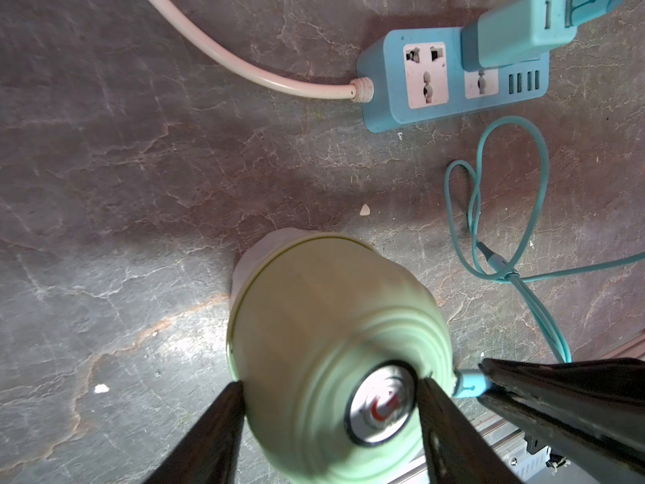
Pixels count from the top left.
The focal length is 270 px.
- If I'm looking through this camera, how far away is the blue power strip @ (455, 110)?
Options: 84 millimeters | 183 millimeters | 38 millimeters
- 183 millimeters
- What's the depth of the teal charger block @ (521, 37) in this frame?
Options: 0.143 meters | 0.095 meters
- 0.143 meters
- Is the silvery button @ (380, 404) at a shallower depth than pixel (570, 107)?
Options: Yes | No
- Yes
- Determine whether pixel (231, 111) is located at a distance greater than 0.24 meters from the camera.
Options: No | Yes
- No
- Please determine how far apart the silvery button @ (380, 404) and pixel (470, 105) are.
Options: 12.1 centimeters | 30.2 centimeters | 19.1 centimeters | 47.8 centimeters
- 19.1 centimeters
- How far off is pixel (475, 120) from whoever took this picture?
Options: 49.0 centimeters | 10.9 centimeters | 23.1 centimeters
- 23.1 centimeters
